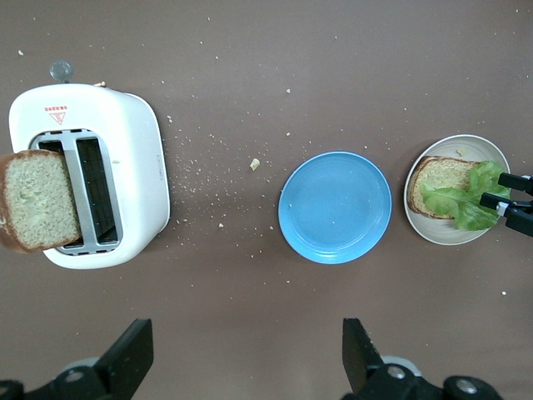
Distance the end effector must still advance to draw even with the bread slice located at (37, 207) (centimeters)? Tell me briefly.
Around 17.3cm forward.
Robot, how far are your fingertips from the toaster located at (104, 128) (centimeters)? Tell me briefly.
30.6cm in a straight line.
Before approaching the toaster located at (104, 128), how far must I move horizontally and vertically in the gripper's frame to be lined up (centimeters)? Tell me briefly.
It's 17.8cm left and 12.9cm up.
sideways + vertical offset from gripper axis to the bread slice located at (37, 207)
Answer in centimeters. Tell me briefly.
Move the gripper 23.1cm left and 4.3cm up.
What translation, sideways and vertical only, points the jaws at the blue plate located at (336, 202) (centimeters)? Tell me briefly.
It needs 12.7cm right and 2.9cm up.
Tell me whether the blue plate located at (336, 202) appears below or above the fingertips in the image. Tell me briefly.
In the image, the blue plate located at (336, 202) is above the fingertips.
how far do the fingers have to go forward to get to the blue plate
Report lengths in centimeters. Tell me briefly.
40.9cm forward.
